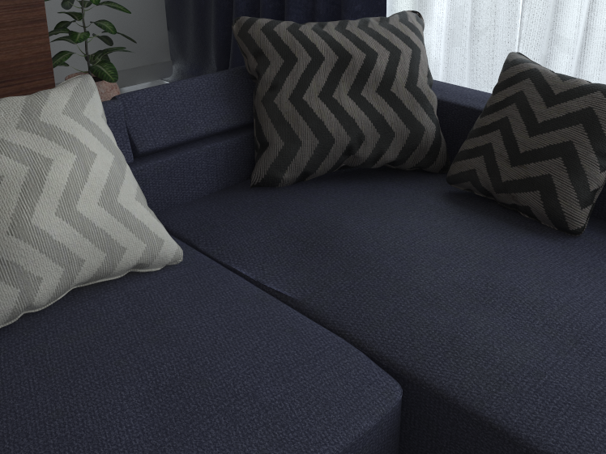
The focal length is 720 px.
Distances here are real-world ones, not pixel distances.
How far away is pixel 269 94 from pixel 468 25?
1142 mm

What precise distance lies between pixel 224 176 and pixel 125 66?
7.34 ft

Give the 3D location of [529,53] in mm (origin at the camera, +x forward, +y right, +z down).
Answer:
(2554, 823, -628)

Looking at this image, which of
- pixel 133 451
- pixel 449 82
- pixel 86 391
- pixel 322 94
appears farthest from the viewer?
pixel 449 82

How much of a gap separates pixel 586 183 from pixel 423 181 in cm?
47

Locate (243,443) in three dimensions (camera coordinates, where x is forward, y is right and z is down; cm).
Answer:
(116, -9, 33)

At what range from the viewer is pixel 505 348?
52.5 inches

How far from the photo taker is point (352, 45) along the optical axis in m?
1.96

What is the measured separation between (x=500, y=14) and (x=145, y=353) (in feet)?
6.28

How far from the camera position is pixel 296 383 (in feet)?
4.18

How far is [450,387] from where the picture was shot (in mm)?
1273

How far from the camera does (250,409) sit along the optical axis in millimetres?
1215

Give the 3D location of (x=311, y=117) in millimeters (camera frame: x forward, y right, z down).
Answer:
(1911, 23, -295)

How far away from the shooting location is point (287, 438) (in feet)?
3.85

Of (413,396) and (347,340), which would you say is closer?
(413,396)

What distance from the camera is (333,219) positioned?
1764 millimetres

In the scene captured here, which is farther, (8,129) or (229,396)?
(8,129)

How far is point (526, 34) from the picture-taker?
99.4 inches

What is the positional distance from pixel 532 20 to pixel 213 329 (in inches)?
68.9

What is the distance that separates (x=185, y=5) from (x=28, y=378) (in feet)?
9.86

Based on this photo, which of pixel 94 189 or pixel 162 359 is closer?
pixel 162 359

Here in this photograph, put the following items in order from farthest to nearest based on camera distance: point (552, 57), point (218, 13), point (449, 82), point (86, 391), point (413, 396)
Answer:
point (218, 13), point (449, 82), point (552, 57), point (413, 396), point (86, 391)

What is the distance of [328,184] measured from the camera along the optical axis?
199 centimetres
